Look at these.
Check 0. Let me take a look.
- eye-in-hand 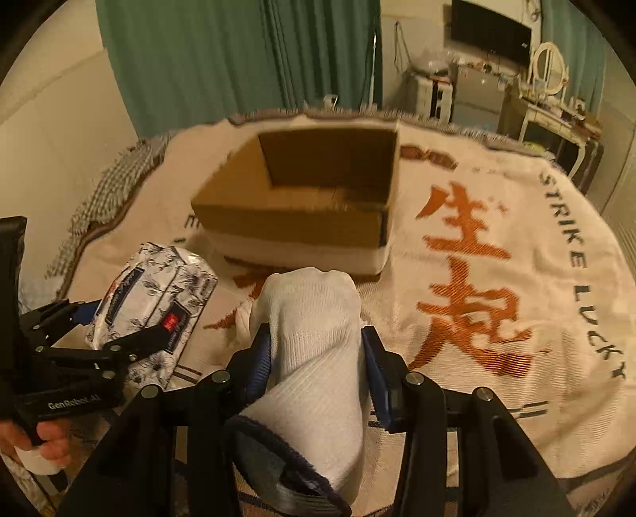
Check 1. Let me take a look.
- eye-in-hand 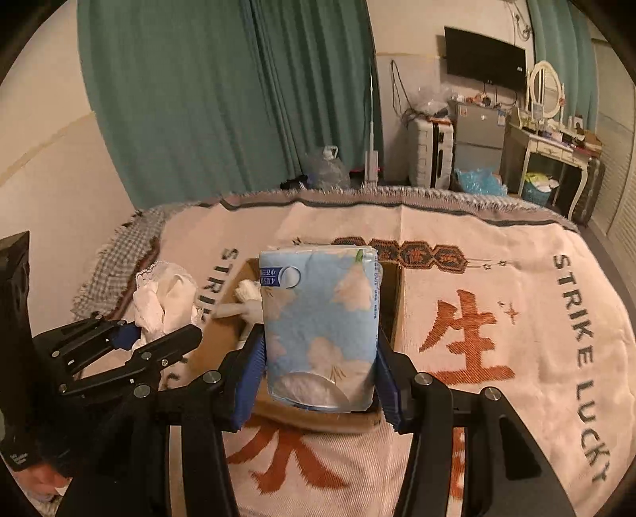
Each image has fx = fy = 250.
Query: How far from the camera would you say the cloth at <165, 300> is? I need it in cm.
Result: 15.3
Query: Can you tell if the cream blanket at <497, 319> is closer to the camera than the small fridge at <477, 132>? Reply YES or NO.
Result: YES
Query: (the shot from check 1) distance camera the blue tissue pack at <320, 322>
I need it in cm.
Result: 10.1
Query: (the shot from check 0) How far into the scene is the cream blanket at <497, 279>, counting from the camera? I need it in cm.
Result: 26.1
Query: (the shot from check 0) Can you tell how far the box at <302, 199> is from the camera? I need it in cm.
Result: 38.5
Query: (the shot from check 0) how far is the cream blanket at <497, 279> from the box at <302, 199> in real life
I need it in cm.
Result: 31.6
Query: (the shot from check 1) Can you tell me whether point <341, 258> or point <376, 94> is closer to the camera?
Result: point <341, 258>
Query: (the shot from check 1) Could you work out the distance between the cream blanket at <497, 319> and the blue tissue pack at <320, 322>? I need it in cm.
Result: 36.2
